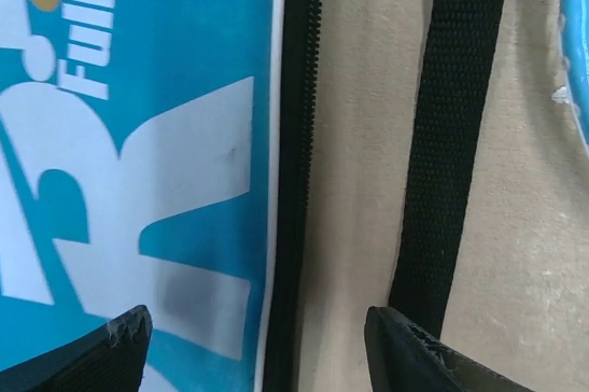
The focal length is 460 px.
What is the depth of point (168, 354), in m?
0.168
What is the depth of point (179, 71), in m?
0.137
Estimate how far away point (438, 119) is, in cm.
13.7
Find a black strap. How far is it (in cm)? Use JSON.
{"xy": [461, 41], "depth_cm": 12.9}
